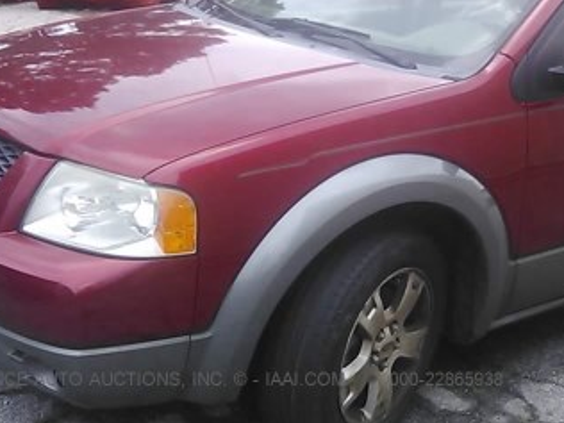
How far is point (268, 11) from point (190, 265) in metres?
1.46

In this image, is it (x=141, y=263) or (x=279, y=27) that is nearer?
(x=141, y=263)

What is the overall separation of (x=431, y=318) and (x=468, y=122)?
2.11 feet

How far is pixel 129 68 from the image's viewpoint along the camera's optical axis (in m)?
3.04

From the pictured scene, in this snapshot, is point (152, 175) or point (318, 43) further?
point (318, 43)

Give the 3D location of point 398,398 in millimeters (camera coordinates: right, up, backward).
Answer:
(365, -583, -3071)

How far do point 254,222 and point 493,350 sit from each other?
4.98 ft

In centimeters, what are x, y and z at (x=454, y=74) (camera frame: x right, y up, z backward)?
(54, 43, -303)

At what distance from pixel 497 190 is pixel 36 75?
1456mm

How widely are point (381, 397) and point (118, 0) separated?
9.76m

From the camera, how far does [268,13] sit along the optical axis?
3.66m

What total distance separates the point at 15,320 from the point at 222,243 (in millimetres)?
548

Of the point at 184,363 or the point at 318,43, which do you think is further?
the point at 318,43

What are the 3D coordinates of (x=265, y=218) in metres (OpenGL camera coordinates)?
(-0.04, -0.02, -2.60)

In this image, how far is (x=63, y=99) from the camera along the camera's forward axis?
282 cm

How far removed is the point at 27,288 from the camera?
2504mm

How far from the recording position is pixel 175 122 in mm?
2633

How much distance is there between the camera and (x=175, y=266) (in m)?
2.50

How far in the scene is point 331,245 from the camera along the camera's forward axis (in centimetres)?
276

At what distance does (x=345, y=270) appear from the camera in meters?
2.77

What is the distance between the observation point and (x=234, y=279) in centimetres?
259
